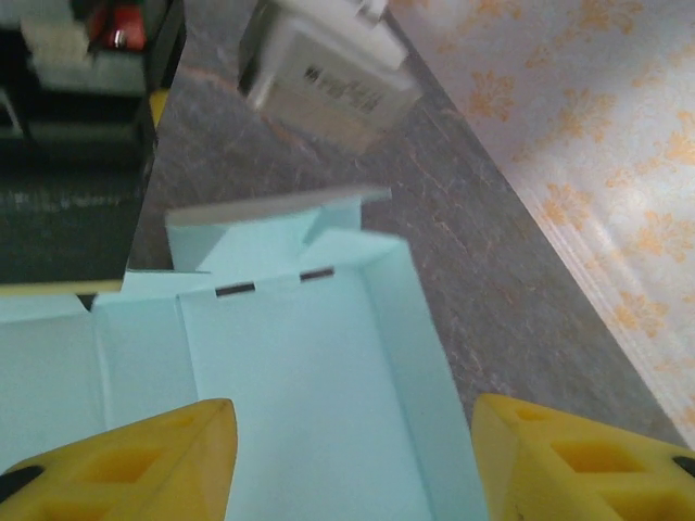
Operator: Tell me the sideways distance I'd have to cover to line up with the pale mint-green card paper box at (324, 352). Tell me briefly.
Robot: Roughly 0.017 m to the left.
Operator: tcp to the pale mint-green card paper box at (324, 352) along the approach axis, how far
Tell me briefly.
Robot: Looks like 0.131 m.
